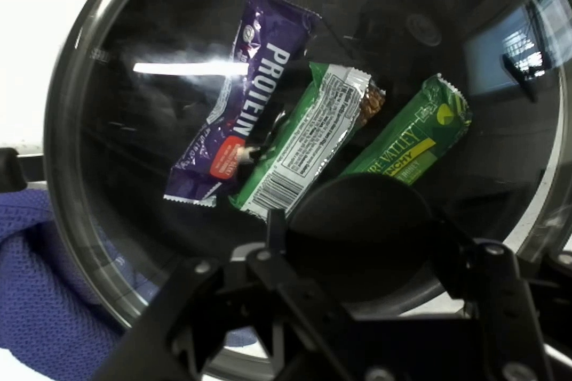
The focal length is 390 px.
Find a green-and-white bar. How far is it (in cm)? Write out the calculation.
Location: (307, 138)
Endpoints: (261, 218), (351, 68)
Apparent span = √((351 − 261)² + (218 − 68)²) = 175 px
Real span ≈ 12.3 cm
Distance = focal length × real span ÷ apparent span = 390 × 12.3 ÷ 175 = 27.4 cm
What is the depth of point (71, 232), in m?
0.203
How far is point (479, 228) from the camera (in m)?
0.273
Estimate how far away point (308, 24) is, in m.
0.241
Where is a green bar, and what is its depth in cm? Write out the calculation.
Location: (412, 136)
Endpoints: (389, 122), (434, 163)
Apparent span = √((434 − 389)² + (163 − 122)²) = 61 px
Real span ≈ 4.2 cm
Distance = focal length × real span ÷ apparent span = 390 × 4.2 ÷ 61 = 26.9 cm
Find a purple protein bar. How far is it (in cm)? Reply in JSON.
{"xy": [258, 90], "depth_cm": 23.7}
